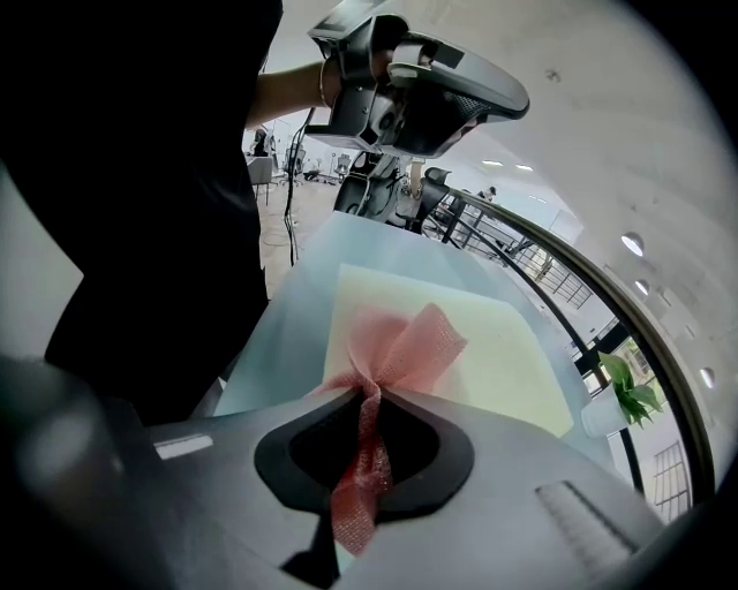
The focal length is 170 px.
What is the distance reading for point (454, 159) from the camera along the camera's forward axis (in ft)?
16.74

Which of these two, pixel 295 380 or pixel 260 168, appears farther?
pixel 260 168

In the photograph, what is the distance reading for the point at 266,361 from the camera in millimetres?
157

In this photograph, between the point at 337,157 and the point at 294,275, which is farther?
the point at 337,157

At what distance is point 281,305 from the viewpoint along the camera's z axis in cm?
21.8

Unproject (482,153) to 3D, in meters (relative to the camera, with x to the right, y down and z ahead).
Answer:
(4.049, -5.132, 4.412)

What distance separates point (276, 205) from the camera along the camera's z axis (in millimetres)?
2756

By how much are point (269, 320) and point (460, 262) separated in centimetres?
61.0

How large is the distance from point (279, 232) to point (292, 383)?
2456 mm

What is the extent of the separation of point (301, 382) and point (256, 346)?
6.4 cm

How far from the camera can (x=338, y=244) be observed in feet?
1.30

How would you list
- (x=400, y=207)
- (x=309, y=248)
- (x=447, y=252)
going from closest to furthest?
(x=309, y=248) < (x=447, y=252) < (x=400, y=207)

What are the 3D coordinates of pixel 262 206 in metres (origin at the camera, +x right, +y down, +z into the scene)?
(-1.863, -1.628, 2.590)

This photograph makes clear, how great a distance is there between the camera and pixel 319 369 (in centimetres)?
16.9

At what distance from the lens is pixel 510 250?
11.119 feet

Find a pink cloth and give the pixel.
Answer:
[399,346]

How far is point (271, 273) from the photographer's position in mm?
1532

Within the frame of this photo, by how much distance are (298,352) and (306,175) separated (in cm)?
658.1
